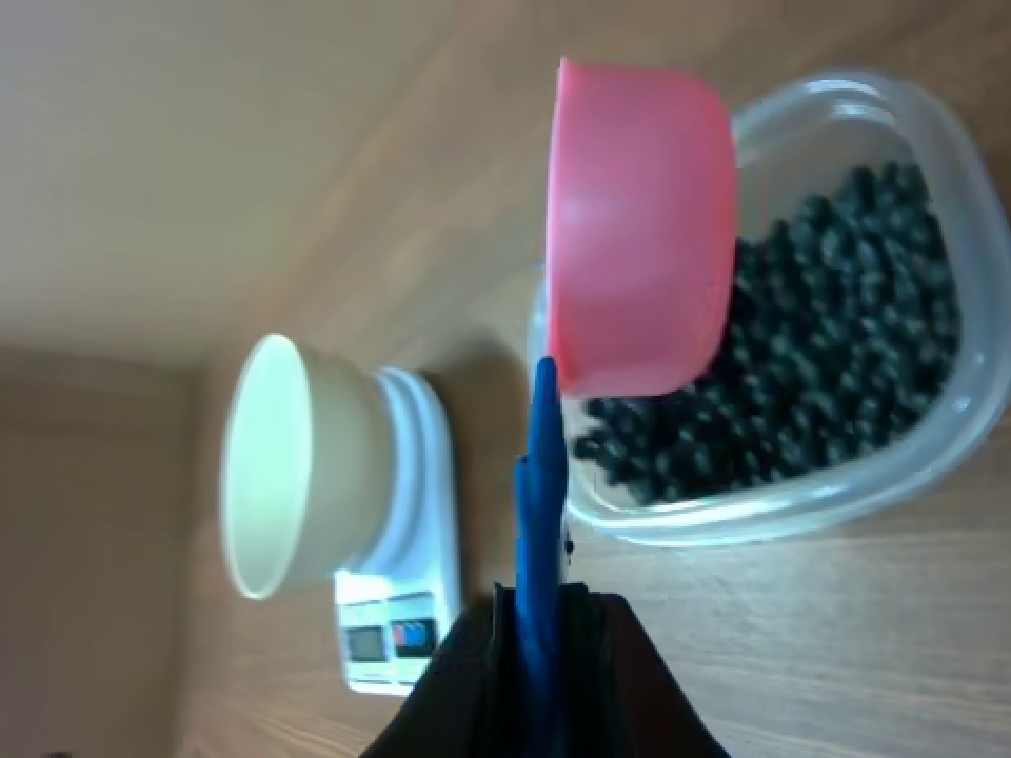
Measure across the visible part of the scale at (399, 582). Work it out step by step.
Actual size ~ 21.3 cm
Edges: (398, 369), (398, 693)
Size in pixels = 693 - 369 = 324 px
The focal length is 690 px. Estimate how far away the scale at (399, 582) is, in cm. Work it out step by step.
Depth = focal length * actual size / size in pixels = 690 * 21.3 / 324 = 45.4 cm
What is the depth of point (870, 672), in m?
0.23
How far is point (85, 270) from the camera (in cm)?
81.6
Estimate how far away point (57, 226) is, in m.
0.73
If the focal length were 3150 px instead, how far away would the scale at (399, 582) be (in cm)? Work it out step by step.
Depth = focal length * actual size / size in pixels = 3150 * 21.3 / 324 = 207.1 cm
